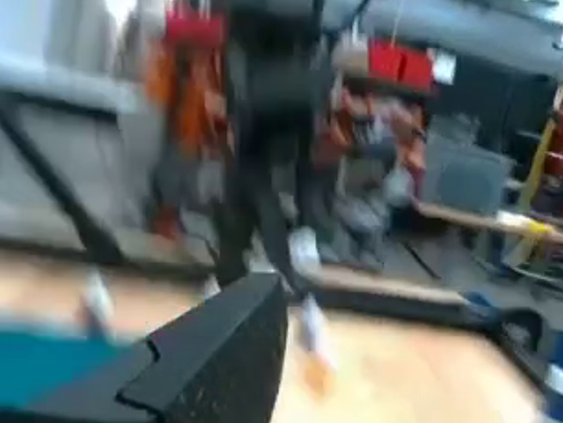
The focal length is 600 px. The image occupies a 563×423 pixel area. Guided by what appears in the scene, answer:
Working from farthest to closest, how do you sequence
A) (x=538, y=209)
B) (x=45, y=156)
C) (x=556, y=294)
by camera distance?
(x=556, y=294) → (x=538, y=209) → (x=45, y=156)

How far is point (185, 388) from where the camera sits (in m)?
0.067

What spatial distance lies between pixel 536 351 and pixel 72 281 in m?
0.595

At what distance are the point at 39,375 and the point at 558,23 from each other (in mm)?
4643

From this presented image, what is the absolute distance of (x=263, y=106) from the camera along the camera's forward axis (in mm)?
434

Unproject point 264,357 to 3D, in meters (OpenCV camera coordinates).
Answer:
(-0.002, 0.021, 0.091)

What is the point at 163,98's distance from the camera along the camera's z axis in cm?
271.4

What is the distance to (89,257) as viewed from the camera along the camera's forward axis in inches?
30.57

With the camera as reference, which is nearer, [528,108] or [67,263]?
[67,263]

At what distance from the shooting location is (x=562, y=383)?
46.9 cm

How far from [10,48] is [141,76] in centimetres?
194.1

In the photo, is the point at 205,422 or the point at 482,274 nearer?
the point at 205,422

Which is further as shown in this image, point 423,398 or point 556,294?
point 556,294

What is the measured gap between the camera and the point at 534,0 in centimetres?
417.9

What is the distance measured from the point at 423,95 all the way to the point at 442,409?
191.3cm

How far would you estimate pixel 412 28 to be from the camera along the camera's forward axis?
14.020 feet

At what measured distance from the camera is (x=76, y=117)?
11.698ft

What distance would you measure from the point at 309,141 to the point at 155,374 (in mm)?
381

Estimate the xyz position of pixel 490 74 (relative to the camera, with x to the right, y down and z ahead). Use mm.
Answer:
(1492, -979, 4055)

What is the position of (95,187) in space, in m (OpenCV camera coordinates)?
(-0.966, -0.134, 3.379)

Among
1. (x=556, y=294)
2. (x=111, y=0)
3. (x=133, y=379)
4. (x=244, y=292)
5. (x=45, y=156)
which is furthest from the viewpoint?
(x=111, y=0)

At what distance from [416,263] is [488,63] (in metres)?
1.636

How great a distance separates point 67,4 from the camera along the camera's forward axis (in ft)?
13.620
